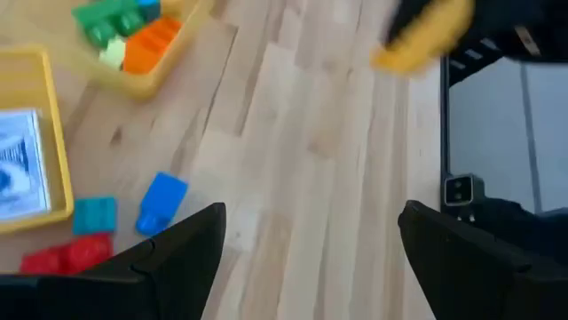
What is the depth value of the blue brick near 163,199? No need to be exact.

27 centimetres

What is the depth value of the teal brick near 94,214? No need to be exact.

26 centimetres

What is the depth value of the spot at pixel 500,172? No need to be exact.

189 centimetres

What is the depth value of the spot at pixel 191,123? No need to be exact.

34 centimetres

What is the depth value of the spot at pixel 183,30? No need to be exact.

30 centimetres

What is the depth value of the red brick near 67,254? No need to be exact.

24 centimetres

